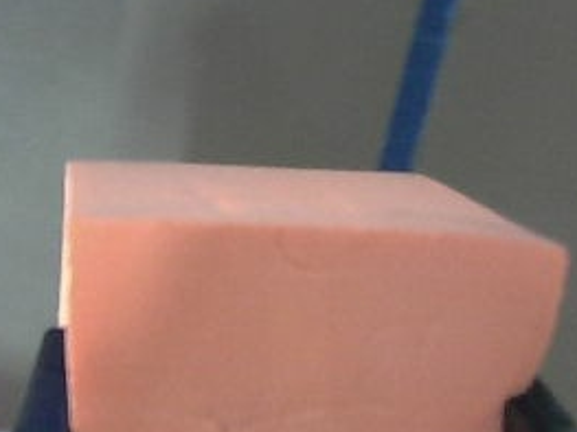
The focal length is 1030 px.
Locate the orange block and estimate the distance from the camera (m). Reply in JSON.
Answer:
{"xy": [295, 400], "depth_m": 0.130}

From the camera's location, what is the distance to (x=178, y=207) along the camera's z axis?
133 mm

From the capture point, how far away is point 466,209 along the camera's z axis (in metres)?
0.15

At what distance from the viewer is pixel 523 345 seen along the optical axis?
13.5cm

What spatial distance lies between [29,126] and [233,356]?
7.22 inches

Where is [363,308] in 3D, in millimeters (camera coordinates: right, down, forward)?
(9, 11, 129)

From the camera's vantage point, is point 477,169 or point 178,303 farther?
point 477,169

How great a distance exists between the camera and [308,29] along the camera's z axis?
0.29 m

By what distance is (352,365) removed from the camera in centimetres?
13.0

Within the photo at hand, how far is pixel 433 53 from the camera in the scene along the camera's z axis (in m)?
0.30

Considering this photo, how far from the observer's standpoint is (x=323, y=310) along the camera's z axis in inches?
5.04

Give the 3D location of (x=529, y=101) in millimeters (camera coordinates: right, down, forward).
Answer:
(70, -34, 306)

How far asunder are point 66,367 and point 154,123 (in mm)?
167

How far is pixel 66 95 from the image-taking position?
0.29 metres

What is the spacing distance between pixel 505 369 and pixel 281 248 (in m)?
0.04

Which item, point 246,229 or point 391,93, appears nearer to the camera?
point 246,229

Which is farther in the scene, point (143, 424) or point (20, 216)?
point (20, 216)
